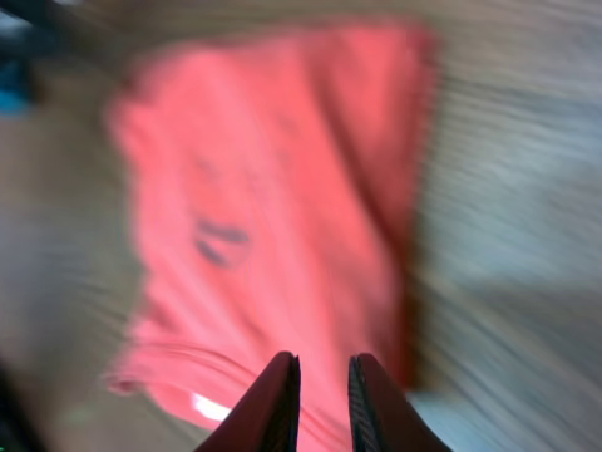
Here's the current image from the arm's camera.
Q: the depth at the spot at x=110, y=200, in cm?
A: roughly 33.1 centimeters
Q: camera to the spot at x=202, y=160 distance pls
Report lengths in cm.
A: roughly 23.7 centimeters
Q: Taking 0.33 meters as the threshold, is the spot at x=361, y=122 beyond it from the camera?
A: no
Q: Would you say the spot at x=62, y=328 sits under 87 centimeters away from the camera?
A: yes
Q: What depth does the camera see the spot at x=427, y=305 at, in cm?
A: roughly 19.3 centimeters
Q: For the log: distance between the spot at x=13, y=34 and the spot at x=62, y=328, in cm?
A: roughly 26.6 centimeters
